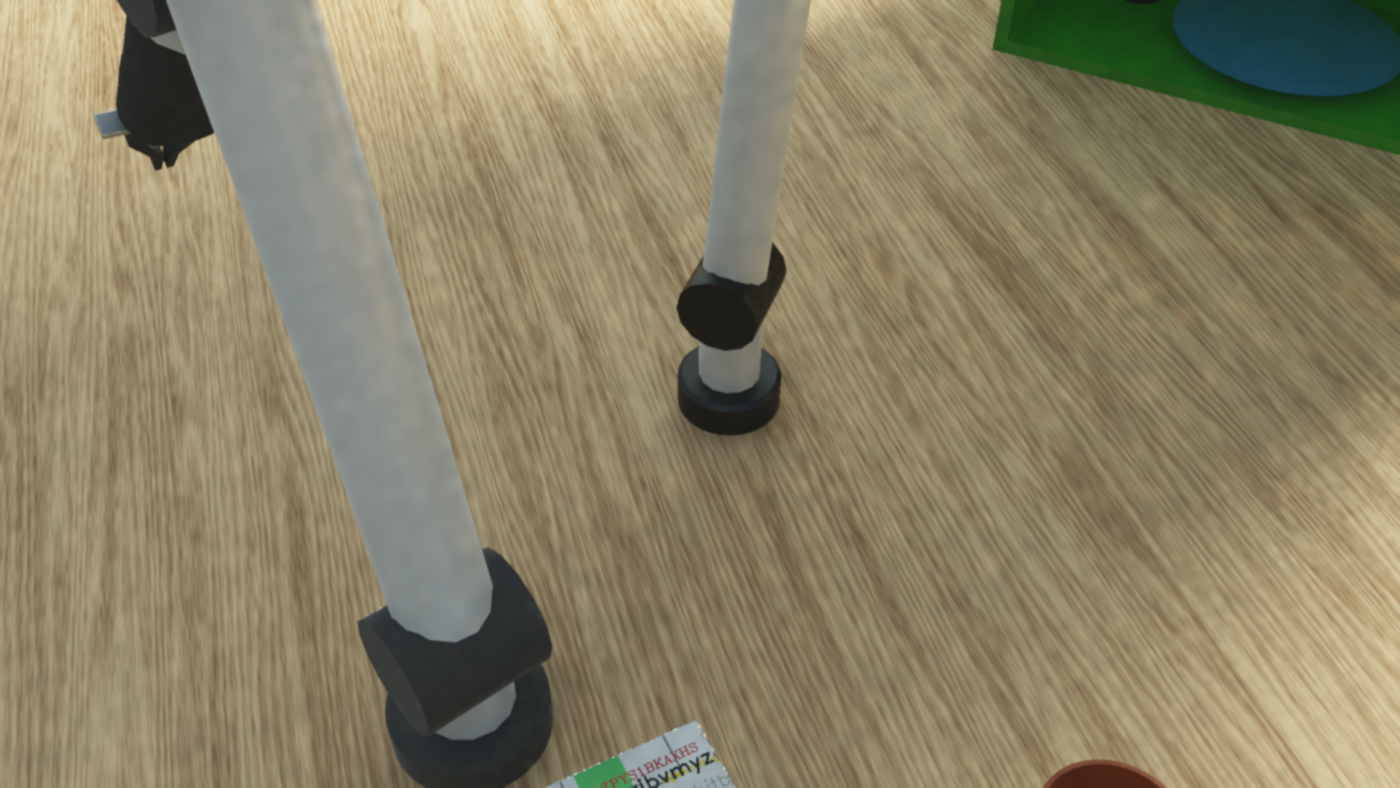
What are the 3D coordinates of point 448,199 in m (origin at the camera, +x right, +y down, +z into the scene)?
(-0.245, -0.190, 1.319)

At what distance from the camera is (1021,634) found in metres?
0.965

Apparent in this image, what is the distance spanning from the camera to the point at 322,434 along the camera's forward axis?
1.097 metres

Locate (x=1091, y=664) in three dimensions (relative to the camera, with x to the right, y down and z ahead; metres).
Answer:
(0.274, 0.190, 0.948)

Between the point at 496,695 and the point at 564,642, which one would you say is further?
the point at 564,642

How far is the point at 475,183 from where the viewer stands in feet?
4.388

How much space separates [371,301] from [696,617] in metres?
0.400

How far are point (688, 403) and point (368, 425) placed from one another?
0.420 meters

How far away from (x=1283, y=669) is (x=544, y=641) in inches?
20.41

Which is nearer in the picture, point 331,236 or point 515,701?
point 331,236

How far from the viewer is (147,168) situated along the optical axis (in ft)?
4.431

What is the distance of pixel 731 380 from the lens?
1075mm

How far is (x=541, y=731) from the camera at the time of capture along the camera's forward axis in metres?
0.875

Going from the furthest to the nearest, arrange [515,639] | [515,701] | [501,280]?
[501,280] → [515,701] → [515,639]

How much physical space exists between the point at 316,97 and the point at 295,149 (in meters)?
0.025

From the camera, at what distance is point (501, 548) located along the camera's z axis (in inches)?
40.00

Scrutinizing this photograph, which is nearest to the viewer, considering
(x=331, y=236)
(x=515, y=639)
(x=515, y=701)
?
(x=331, y=236)

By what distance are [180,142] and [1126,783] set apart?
2.230 feet

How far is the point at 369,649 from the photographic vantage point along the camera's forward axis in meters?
0.836

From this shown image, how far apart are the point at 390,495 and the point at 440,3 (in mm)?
1004

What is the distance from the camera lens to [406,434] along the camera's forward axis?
0.716 metres

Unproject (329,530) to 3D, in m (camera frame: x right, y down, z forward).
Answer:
(-0.281, 0.104, 1.027)
